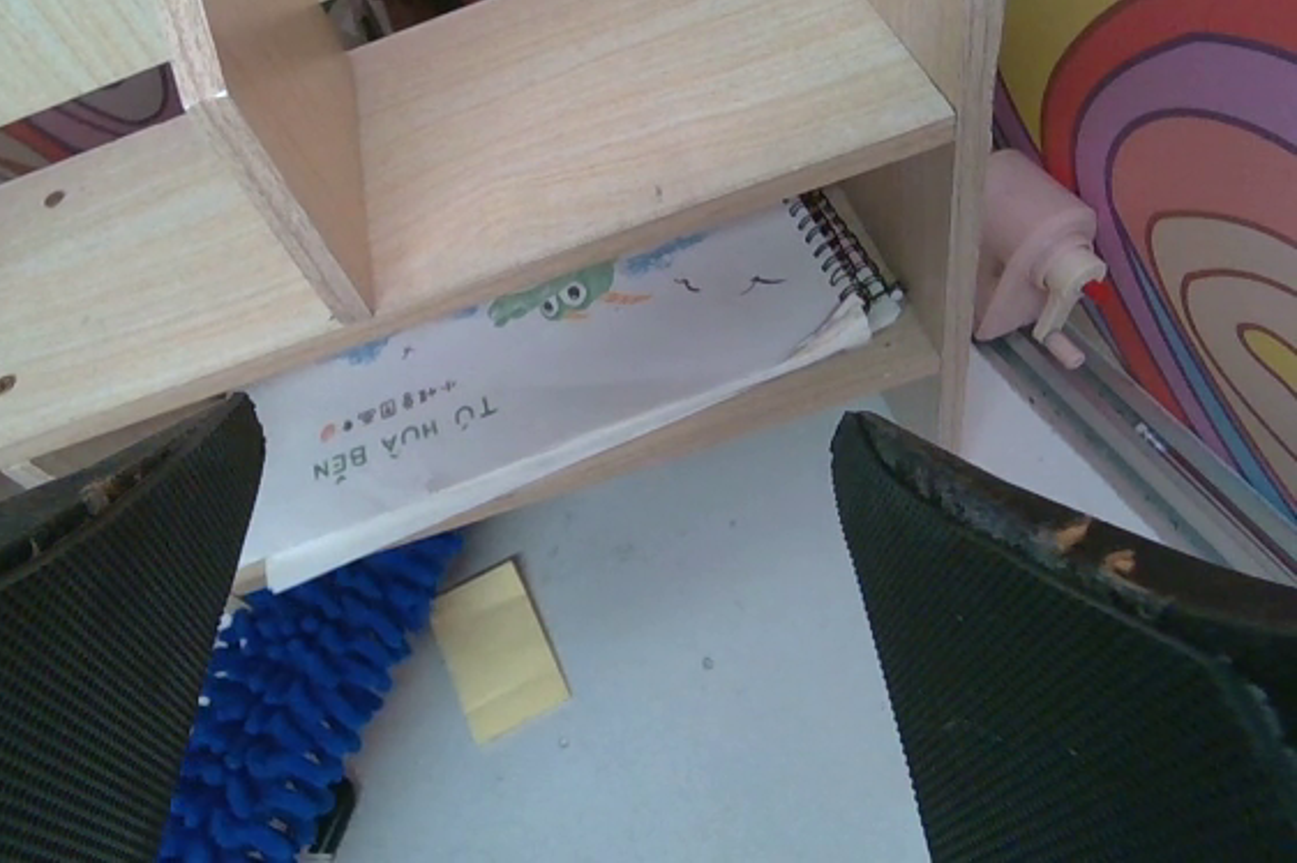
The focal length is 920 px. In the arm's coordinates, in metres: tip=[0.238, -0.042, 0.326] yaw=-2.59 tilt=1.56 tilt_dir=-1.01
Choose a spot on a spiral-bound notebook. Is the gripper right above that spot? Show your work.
Spiral-bound notebook: pixel (428, 423)
Going straight down, the gripper lands at: (764, 816)
Offset right in the picture: about -0.109 m
Offset up in the picture: about 0.128 m
Picture right, in the arm's axes = (cos(yaw), sin(yaw)) = (cos(-2.59), sin(-2.59)) = (-0.852, -0.524)
Picture up, in the arm's axes = (-sin(yaw), cos(yaw)) = (0.524, -0.852)
Move = offset right * picture right + offset up * picture up = -0.109 * (-0.852, -0.524) + 0.128 * (0.524, -0.852) = (0.160, -0.052) m
Goal = tip + move = (0.238, -0.042) + (0.160, -0.052) = (0.398, -0.094) m
Length of the move = sqrt(0.160^2 + (-0.052)^2) = 0.168 m
Lined up (within 0.02 m)? 0.168 >= 0.02, so no
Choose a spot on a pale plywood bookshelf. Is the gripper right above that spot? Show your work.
Pale plywood bookshelf: pixel (797, 42)
Going straight down, the gripper lands at: (764, 816)
Offset right in the picture: about 0.062 m
Offset up in the picture: about 0.175 m
Picture right, in the arm's axes = (cos(yaw), sin(yaw)) = (cos(-2.59), sin(-2.59)) = (-0.852, -0.524)
Picture up, in the arm's axes = (-sin(yaw), cos(yaw)) = (0.524, -0.852)
Move = offset right * picture right + offset up * picture up = 0.062 * (-0.852, -0.524) + 0.175 * (0.524, -0.852) = (0.039, -0.182) m
Goal = tip + move = (0.238, -0.042) + (0.039, -0.182) = (0.277, -0.224) m
Length of the move = sqrt(0.039^2 + (-0.182)^2) = 0.186 m
Lined up (within 0.02 m)? 0.186 >= 0.02, so no
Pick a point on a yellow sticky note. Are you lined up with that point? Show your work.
Yellow sticky note: pixel (490, 633)
Going straight down, the gripper lands at: (764, 816)
Offset right in the picture: about -0.127 m
Offset up in the picture: about 0.089 m
Picture right, in the arm's axes = (cos(yaw), sin(yaw)) = (cos(-2.59), sin(-2.59)) = (-0.852, -0.524)
Picture up, in the arm's axes = (-sin(yaw), cos(yaw)) = (0.524, -0.852)
Move = offset right * picture right + offset up * picture up = -0.127 * (-0.852, -0.524) + 0.089 * (0.524, -0.852) = (0.155, -0.009) m
Goal = tip + move = (0.238, -0.042) + (0.155, -0.009) = (0.393, -0.051) m
Length of the move = sqrt(0.155^2 + (-0.009)^2) = 0.155 m
Lined up (within 0.02 m)? 0.155 >= 0.02, so no
